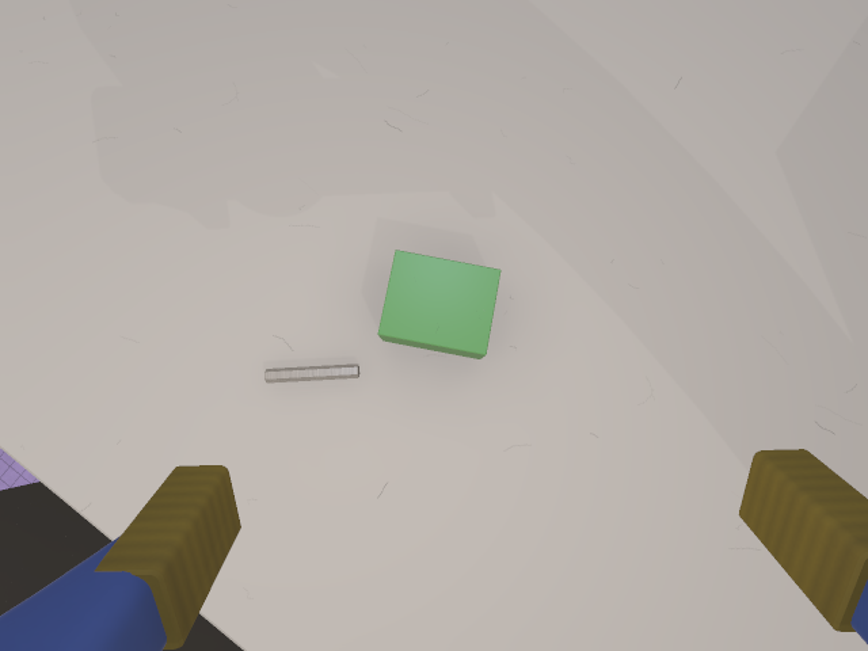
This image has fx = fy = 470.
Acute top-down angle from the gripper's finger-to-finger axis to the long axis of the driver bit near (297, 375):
2 degrees
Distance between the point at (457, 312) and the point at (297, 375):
7.5 centimetres
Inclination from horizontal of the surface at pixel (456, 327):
0 degrees
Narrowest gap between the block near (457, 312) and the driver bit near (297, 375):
1.5 centimetres
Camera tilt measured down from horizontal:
82 degrees
